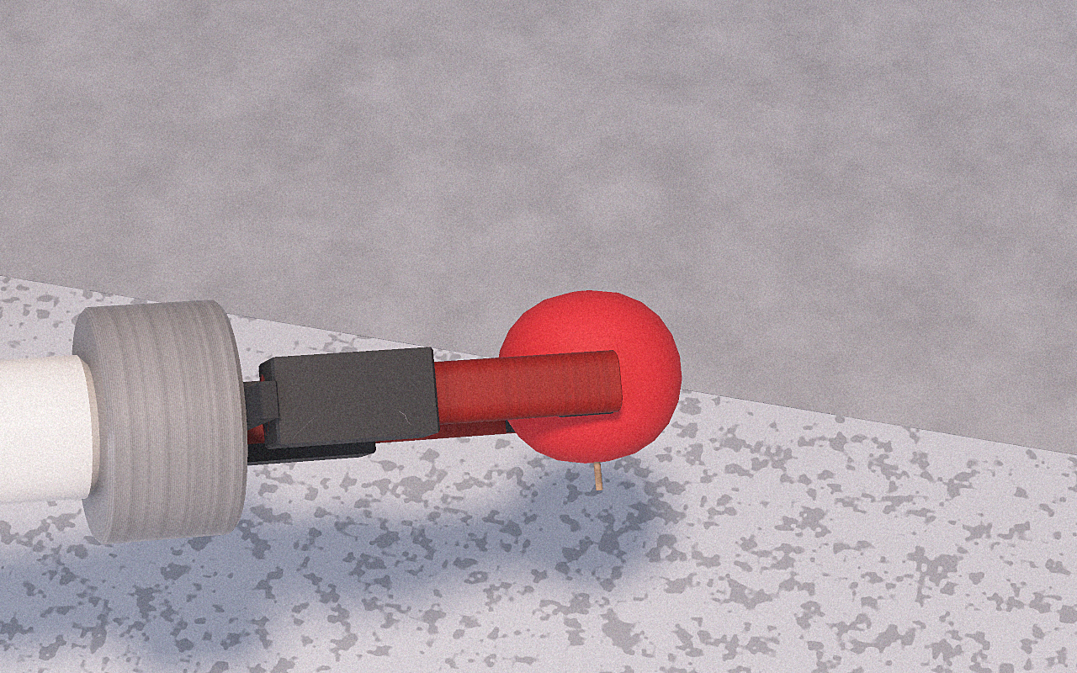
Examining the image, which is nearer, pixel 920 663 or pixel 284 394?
pixel 284 394

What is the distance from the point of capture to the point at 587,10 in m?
2.585

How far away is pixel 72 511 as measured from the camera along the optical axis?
1425 millimetres

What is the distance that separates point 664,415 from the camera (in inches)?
44.62

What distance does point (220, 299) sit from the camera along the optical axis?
2.375m

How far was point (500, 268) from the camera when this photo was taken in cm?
239.4

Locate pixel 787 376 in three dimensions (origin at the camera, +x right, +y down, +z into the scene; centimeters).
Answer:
(18.1, 2.9, 232.0)

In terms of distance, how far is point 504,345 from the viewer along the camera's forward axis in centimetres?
114.1

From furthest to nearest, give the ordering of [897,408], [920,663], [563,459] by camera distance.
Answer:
1. [897,408]
2. [920,663]
3. [563,459]

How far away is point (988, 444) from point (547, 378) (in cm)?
40.8

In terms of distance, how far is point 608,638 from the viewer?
1376 millimetres

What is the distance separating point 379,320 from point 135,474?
4.261 ft

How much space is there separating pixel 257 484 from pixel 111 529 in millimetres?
358

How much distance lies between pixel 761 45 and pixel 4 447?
1.558m

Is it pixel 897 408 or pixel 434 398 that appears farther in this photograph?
pixel 897 408

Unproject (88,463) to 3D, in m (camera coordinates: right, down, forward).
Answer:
(-0.151, 0.043, 1.074)

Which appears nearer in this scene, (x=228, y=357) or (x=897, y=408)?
(x=228, y=357)

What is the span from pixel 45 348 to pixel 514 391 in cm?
45.7

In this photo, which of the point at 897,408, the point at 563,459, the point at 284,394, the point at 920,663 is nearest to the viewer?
the point at 284,394

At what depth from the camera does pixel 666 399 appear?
1.130 m

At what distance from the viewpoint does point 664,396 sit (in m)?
1.128

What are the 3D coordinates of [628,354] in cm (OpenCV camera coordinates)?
(3.1, 0.6, 111.8)

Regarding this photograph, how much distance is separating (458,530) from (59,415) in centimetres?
37.4
